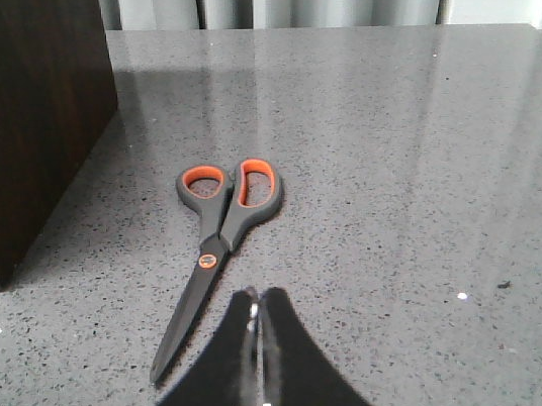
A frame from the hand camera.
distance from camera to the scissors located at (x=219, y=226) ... 32.4 centimeters
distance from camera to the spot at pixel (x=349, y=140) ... 43.3 centimeters
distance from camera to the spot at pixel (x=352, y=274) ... 29.9 centimeters
